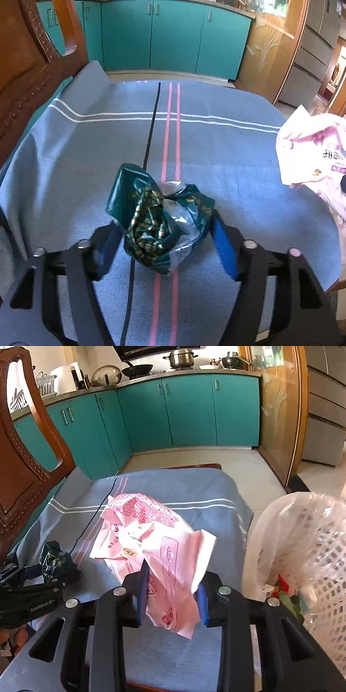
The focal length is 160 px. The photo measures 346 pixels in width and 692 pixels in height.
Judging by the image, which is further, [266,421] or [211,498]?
[266,421]

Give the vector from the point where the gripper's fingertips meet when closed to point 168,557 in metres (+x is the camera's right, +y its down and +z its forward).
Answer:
(-0.004, -0.012, -0.030)

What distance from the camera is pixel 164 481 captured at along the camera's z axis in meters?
0.329

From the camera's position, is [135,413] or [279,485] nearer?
[279,485]

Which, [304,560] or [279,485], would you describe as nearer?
[304,560]

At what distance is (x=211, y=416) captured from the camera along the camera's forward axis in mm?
1212

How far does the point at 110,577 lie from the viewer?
0.201m

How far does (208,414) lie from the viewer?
120.2cm

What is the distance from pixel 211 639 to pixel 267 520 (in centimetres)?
14.0

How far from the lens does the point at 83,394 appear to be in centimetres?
70.4

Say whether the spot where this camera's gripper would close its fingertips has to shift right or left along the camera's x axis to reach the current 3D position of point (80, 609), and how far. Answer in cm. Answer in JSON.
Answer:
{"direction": "left", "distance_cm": 4.6}

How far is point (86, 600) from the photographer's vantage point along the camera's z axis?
177mm

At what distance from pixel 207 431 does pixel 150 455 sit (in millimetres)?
598

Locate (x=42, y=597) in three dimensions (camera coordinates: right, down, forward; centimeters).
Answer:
(-13.3, 8.0, 11.2)

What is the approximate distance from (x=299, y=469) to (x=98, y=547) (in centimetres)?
160.0

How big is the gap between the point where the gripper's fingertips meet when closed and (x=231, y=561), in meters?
0.089

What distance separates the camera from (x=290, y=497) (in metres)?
0.181

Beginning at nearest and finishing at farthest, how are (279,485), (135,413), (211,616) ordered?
(211,616) → (279,485) → (135,413)

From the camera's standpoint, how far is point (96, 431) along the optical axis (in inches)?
36.62

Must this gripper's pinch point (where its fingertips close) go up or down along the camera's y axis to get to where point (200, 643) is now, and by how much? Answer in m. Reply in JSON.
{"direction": "down", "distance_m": 0.086}

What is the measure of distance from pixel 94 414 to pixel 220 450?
113.9cm

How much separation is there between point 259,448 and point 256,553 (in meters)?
1.583

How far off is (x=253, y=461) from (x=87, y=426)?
4.323 feet

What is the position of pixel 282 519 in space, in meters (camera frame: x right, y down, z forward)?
(0.134, 0.001, 0.169)

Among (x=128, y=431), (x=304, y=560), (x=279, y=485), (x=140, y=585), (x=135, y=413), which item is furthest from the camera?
(x=128, y=431)

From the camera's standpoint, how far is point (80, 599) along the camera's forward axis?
0.180 m

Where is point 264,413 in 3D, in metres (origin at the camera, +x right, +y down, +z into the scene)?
(0.793, -0.923, 1.039)
